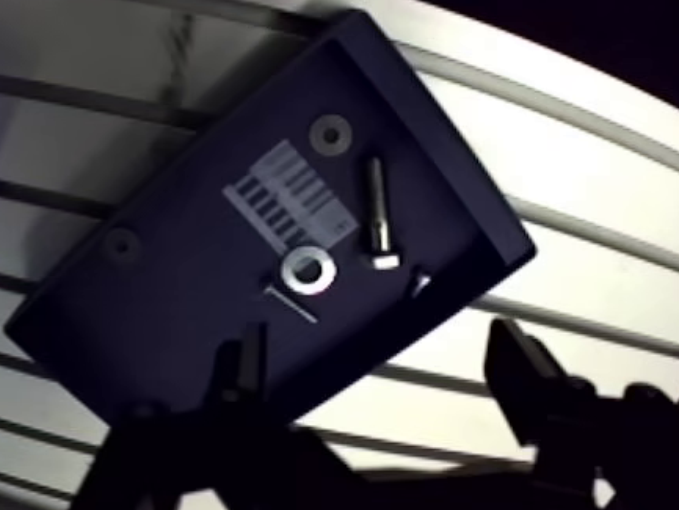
dist the darker washer at (330,134) to the dark flat tray at (163,313) ... 4.5 inches
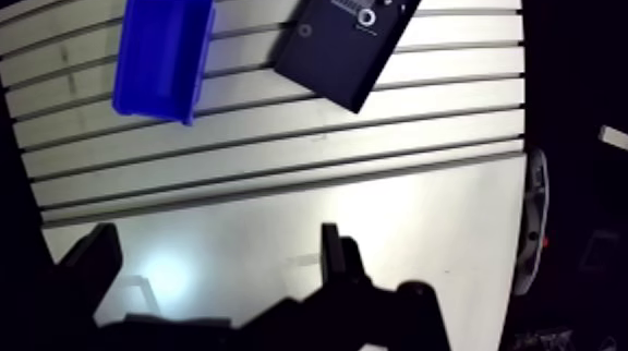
dist the spot at pixel (515,309) to the spot at pixel (191,267) ... 81.1 inches
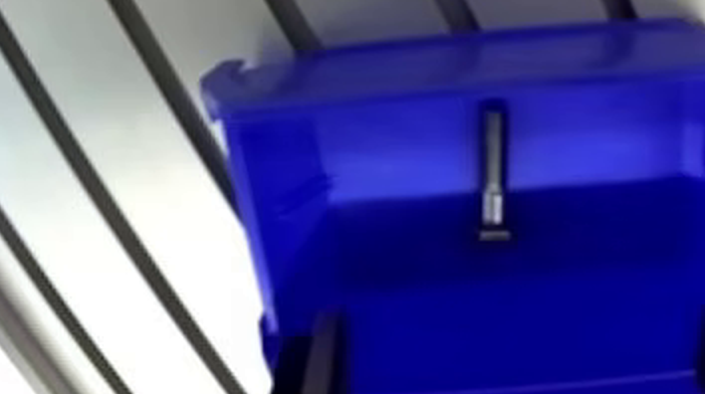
dist the spot at pixel (592,283) to the blue bin at (349,197) ... 3.5 inches
